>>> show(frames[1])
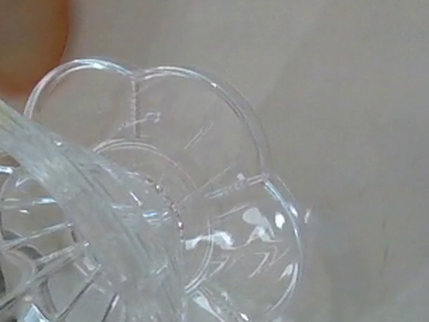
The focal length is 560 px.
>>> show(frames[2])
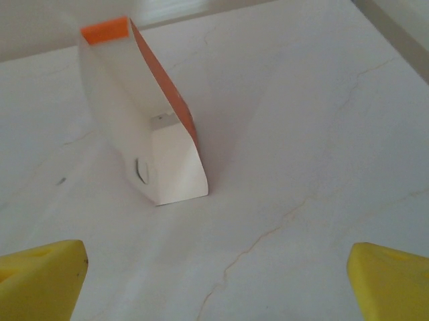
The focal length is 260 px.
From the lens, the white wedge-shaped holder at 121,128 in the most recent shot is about 249 mm away.
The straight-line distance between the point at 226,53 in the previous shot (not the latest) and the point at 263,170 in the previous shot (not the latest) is 72 mm.
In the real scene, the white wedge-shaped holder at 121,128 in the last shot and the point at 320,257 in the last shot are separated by 211 mm, point to point.
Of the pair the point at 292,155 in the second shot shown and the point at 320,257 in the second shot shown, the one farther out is the point at 292,155 in the second shot shown.
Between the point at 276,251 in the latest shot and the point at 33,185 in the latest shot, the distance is 281 mm.
